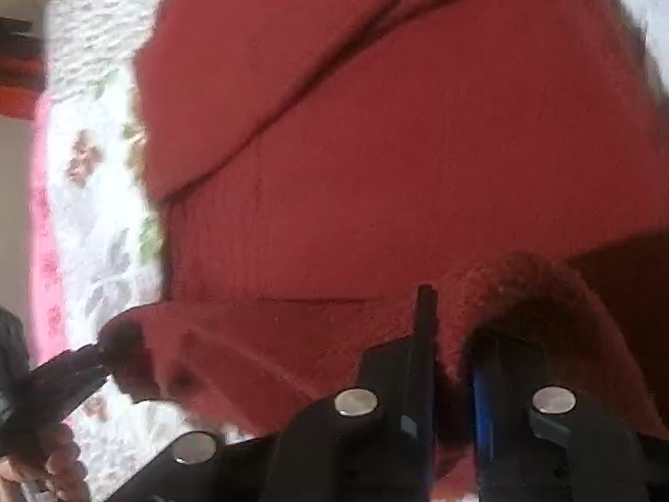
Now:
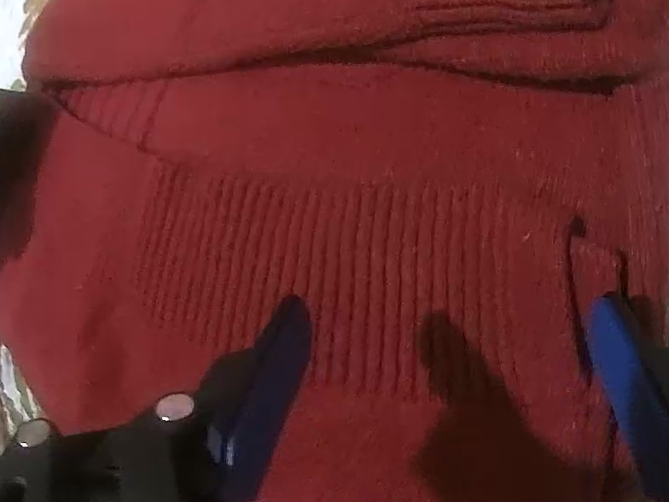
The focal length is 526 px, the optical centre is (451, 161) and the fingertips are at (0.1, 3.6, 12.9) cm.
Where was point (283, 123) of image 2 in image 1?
[345, 108]
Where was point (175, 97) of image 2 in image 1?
[268, 145]
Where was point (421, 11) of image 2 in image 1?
out of view
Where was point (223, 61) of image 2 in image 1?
[290, 97]
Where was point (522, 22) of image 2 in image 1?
out of view
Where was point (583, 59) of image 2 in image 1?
out of view
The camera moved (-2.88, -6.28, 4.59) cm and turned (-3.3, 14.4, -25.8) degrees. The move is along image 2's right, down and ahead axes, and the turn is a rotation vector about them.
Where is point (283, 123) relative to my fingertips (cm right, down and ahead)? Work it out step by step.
Match in image 1: (345, 108)
Lens distortion: small
With the camera's turn undone = (345, 108) rotated by (3.3, -14.4, 25.8) degrees = (245, -3)
Parallax in y = -3 - 123 = -126 px
Pixels from centre = -3 - 161 = -164 px
Depth = (focal length * move down - pixels from centre * move ahead) / parallax = (526 * (-6.28) - (-164) * 4.59) / (-126) = (-3303.28 - (-752.76)) / (-126) = -2550.52 / (-126) = 20.2 cm
Right of the camera ≈ -6.7 cm
Down from the camera ≈ -1.5 cm
Offset = (right, down, depth) - fingertips = (-6.7, -1.5, 20.2) - (0.1, 3.6, 12.9) = (-6.8, -5.1, 7.3) cm
Is that point where the fingertips would close? no
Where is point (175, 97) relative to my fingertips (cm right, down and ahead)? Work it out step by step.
Match in image 1: (268, 145)
Lens distortion: large, but it mostly cancels out here
With the camera's turn undone = (268, 145) rotated by (3.3, -14.4, 25.8) degrees = (142, -9)
Parallax in y = -9 - 97 = -106 px
Pixels from centre = -9 - 161 = -170 px
Depth = (focal length * move down - pixels from centre * move ahead) / parallax = (526 * (-6.28) - (-170) * 4.59) / (-106) = (-3303.28 - (-780.3)) / (-106) = -2522.98 / (-106) = 23.8 cm
Right of the camera ≈ -14.0 cm
Down from the camera ≈ -3.2 cm
Offset = (right, down, depth) - fingertips = (-14.0, -3.2, 23.8) - (0.1, 3.6, 12.9) = (-14.1, -6.8, 10.9) cm
Is that point where the fingertips would close? no
